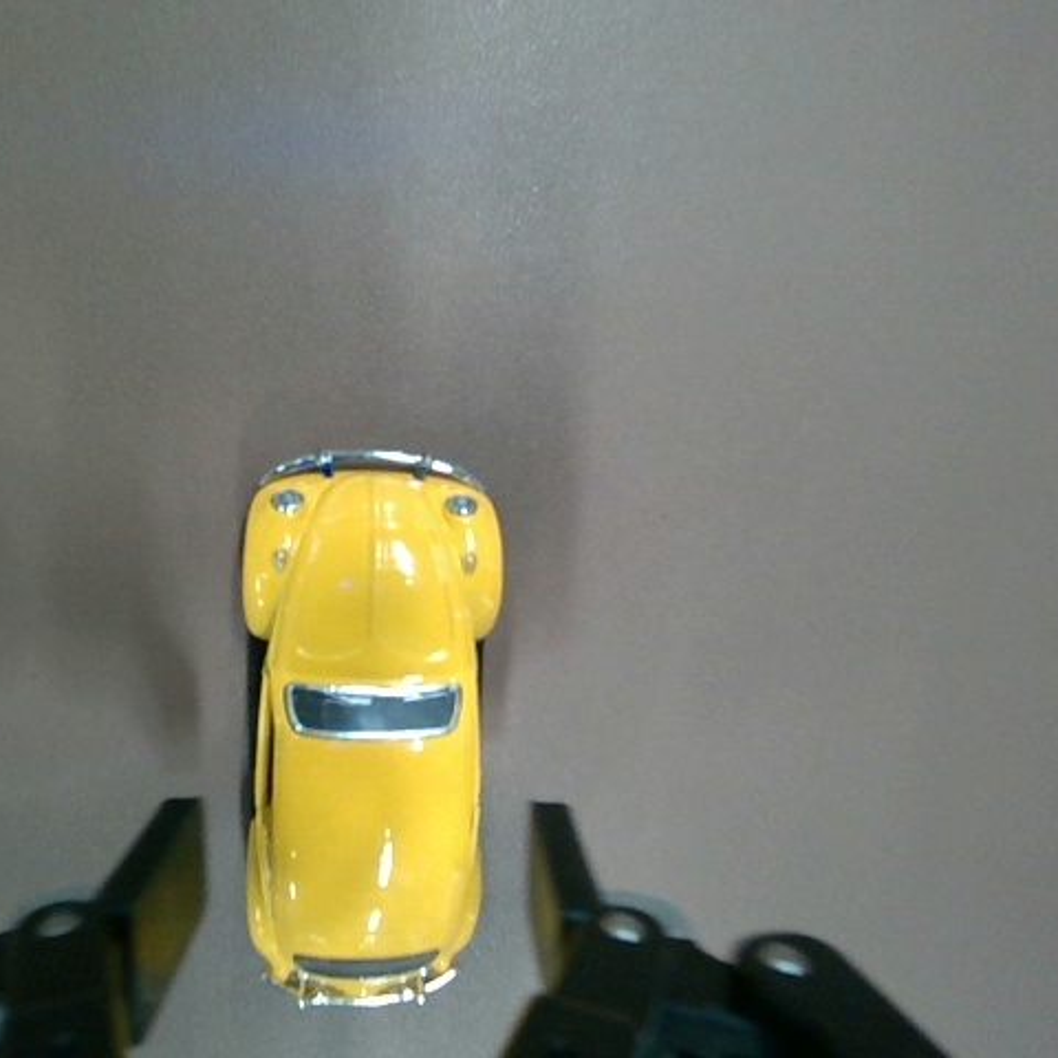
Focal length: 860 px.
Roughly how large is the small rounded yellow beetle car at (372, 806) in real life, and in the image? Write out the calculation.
Actual span ≈ 10.2 cm
Edge pixels: (372, 450), (372, 1003)
Span in the image = 1003 - 450 = 553 px
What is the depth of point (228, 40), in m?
0.149
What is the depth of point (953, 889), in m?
0.199
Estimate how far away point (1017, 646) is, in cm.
19.0
